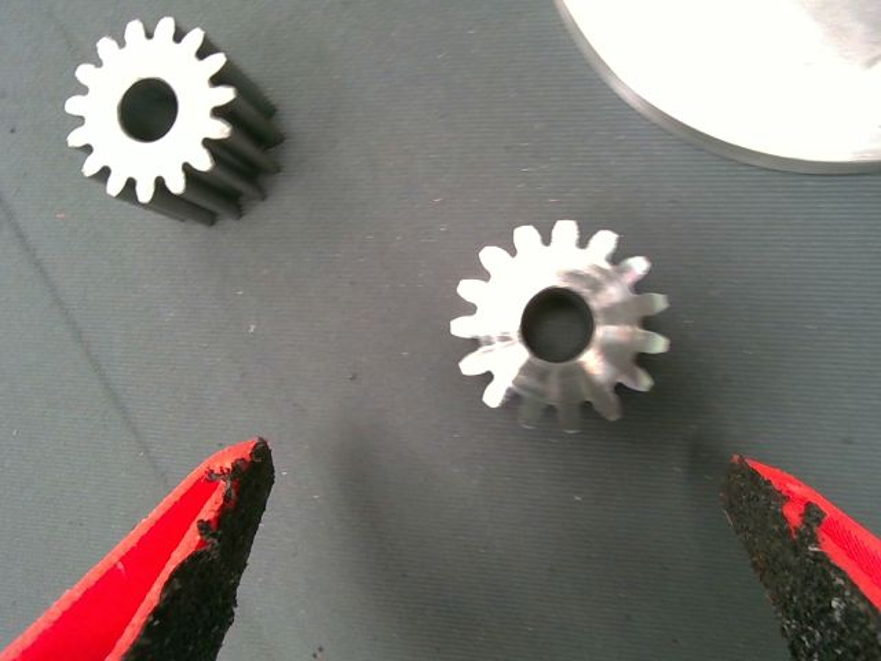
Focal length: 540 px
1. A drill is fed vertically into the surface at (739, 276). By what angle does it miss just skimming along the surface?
90 degrees
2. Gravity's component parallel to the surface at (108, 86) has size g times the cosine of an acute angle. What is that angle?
90 degrees
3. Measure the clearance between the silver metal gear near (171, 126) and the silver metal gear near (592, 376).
2 inches
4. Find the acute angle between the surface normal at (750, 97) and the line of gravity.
2 degrees
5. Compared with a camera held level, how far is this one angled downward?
81 degrees
